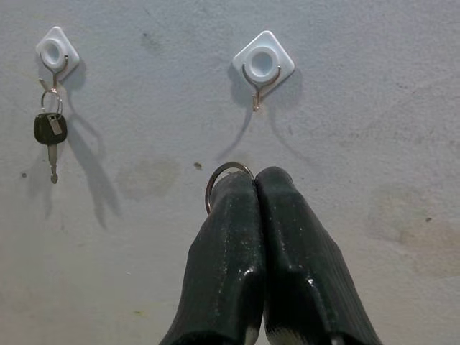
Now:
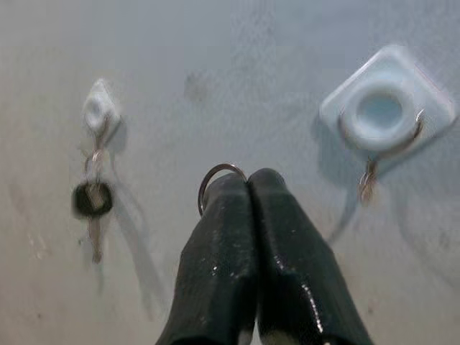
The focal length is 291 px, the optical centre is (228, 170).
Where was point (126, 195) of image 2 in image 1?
[82, 124]
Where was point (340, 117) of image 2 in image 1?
[243, 65]
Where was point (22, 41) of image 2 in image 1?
out of view
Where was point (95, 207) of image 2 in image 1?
[55, 134]
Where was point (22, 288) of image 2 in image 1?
out of view
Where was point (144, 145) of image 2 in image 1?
[103, 82]
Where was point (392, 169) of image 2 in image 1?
[268, 95]
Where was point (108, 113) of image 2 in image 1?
[69, 54]
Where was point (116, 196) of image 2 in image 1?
[71, 126]
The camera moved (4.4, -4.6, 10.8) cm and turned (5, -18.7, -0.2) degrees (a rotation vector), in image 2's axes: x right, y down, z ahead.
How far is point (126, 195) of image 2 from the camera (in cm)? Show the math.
Match in image 1: (82, 124)
Lens distortion: small
Without the rotation = (82, 124) rotated by (-5, 18.7, 0.2) degrees = (188, 153)
Parallax in x = 188 − 126 = 62 px
Pixels from centre = 188 − 228 = -40 px
Depth = (focal length × move right − pixels from centre × move ahead) ÷ parallax = (291 × 4.4 − (-40) × 10.8) ÷ 62 = (1280.4 − (-432)) ÷ 62 = 1712.4 ÷ 62 = 27.6 cm
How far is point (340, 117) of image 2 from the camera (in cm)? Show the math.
Match in image 1: (243, 65)
Lens distortion: small
Without the rotation = (243, 65) rotated by (-5, 18.7, 0.2) degrees = (342, 87)
Parallax in y = 87 − 117 = -30 px
Pixels from centre = 87 − 170 = -83 px
Depth = (focal length × move down − pixels from centre × move ahead) ÷ parallax = (291 × (-4.6) − (-83) × 10.8) ÷ (-30) = (-1338.6 − (-896.4)) ÷ (-30) = -442.2 ÷ (-30) = 14.7 cm
